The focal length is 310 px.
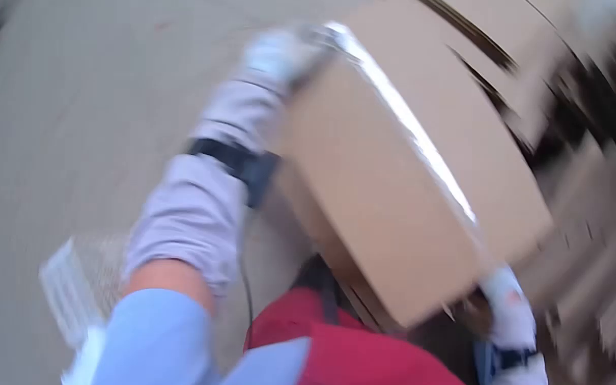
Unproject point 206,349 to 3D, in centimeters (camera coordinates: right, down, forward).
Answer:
(-7.2, 10.5, 18.7)

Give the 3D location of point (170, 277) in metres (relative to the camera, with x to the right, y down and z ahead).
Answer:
(-0.113, 0.066, 0.230)

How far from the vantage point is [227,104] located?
0.326 meters

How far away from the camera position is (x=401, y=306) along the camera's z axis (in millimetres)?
371

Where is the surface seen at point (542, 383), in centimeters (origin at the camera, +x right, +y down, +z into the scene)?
(31.3, 24.3, 26.9)

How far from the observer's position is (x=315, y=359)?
0.220 metres

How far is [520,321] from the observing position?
13.31 inches

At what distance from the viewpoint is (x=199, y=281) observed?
24.5 cm

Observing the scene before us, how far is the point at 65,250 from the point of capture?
0.885m

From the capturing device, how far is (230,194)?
31.2cm

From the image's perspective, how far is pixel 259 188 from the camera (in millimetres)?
361

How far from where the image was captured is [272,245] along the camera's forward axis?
1170 mm
